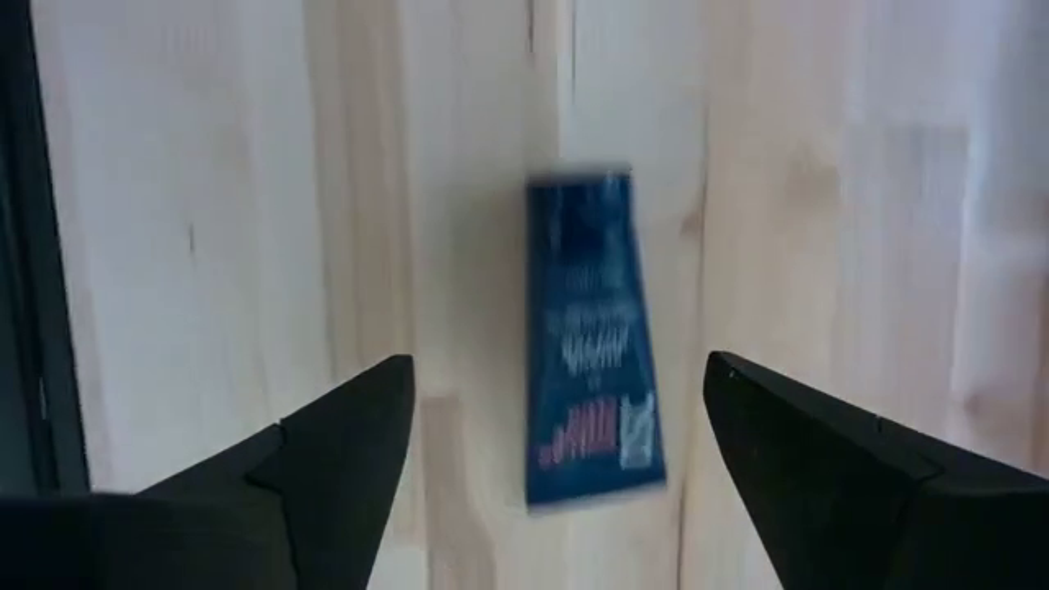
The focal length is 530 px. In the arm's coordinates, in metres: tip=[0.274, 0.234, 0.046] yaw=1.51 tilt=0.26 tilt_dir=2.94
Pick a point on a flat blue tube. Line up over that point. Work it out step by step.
Flat blue tube: pixel (592, 335)
Where the gripper would land: (556, 351)
Error right in the image ~ 0.010 m
Error up in the image ~ 0.005 m
Image right, in the arm's axes = (cos(yaw), sin(yaw)) = (cos(1.51), sin(1.51)) = (0.061, 0.998)
Image up, in the arm's axes = (-sin(yaw), cos(yaw)) = (-0.998, 0.061)
Move = error right * image right + error up * image up = 0.010 * (0.061, 0.998) + 0.005 * (-0.998, 0.061) = (-0.004, 0.010) m
New position = tip + move = (0.274, 0.234) + (-0.004, 0.010) = (0.270, 0.244) m
Distance to move = sqrt((-0.004)**2 + 0.010**2) = 0.011 m
Lined up before moving (within 0.02 m)? 0.011 < 0.02, so yes
